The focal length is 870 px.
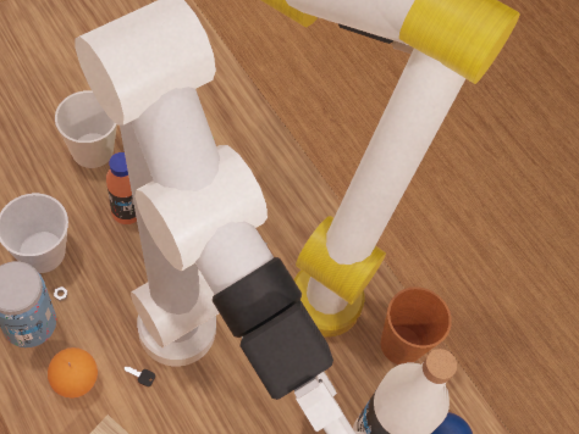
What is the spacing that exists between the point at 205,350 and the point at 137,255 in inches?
6.80

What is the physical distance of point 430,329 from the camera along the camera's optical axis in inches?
45.26

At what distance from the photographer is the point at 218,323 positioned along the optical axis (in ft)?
3.84

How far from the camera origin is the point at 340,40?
2253mm

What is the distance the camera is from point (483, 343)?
1.91 metres

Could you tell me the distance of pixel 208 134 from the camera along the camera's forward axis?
2.335 ft

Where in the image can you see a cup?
(414, 324)

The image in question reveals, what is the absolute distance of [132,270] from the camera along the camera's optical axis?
119.3 centimetres

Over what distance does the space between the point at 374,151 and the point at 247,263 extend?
26.1 centimetres

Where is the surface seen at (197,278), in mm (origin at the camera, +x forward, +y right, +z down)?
(1006, -107, 71)

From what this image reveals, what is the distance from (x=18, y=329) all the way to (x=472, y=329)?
1129mm

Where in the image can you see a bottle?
[120,190]

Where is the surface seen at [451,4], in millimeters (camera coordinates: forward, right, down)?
(779, 145, -191)

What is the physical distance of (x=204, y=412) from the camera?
1.11 m

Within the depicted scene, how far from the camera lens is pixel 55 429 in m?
1.08
